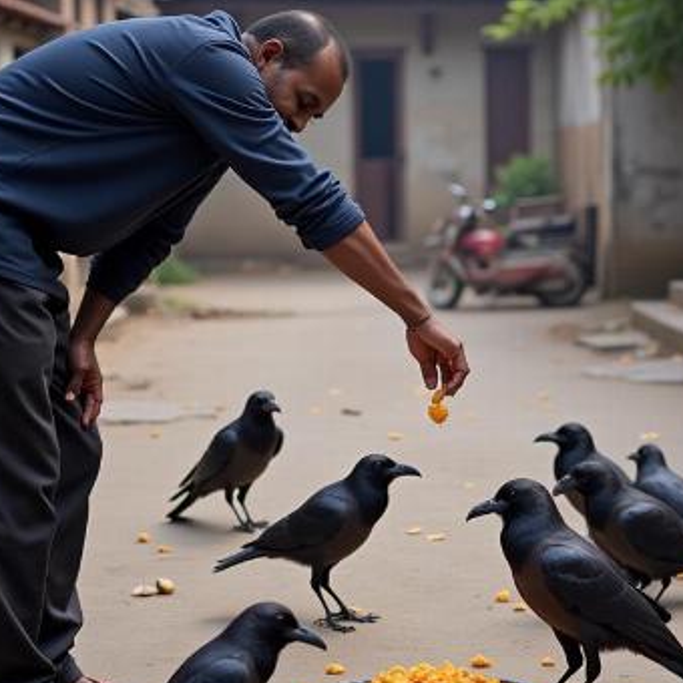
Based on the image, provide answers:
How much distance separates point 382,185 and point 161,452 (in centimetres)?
1786

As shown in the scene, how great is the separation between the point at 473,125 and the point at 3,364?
76.5 feet

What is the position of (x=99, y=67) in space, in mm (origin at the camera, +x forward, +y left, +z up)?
(4895, 632, 717)

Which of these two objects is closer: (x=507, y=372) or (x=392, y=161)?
(x=507, y=372)

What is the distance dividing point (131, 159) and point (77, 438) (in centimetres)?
82

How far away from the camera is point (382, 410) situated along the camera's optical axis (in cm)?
1229

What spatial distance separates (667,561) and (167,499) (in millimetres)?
3331

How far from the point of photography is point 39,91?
16.1 ft

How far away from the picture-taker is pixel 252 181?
4.80m

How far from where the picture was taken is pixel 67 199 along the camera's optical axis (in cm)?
491

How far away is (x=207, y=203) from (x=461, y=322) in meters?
8.83

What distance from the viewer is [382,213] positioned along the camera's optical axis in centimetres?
2815

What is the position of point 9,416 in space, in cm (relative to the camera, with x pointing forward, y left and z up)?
(483, 86, -19)

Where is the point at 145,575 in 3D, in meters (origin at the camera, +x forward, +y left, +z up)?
(7.33, 0.77, -0.92)

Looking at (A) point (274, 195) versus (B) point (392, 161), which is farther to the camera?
(B) point (392, 161)

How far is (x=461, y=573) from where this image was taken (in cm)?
728

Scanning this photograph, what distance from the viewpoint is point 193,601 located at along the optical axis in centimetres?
683

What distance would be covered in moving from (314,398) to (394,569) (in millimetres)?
5592

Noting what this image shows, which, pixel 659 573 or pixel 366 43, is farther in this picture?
pixel 366 43

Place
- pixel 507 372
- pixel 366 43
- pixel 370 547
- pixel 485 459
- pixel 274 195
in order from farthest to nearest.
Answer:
pixel 366 43 > pixel 507 372 > pixel 485 459 > pixel 370 547 > pixel 274 195

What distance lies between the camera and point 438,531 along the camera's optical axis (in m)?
8.17

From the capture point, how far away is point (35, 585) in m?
4.88

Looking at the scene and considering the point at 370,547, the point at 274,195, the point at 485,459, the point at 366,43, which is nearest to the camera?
the point at 274,195
